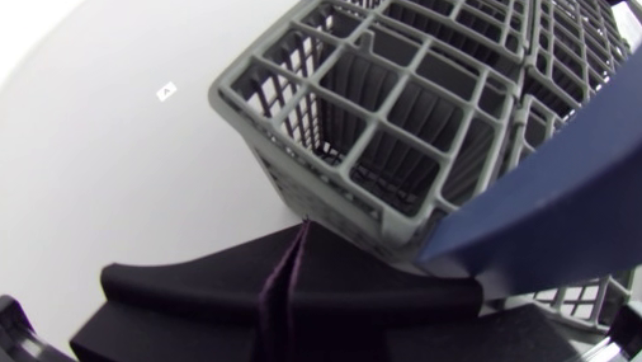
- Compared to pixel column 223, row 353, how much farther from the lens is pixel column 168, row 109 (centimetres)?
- 17.7 cm.
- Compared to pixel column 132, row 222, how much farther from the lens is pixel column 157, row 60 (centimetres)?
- 5.1 cm.
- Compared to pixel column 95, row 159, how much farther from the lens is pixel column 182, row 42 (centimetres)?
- 3.9 cm.
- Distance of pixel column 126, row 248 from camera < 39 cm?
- Yes.
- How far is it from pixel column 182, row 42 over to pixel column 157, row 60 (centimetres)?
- 3.0 cm.
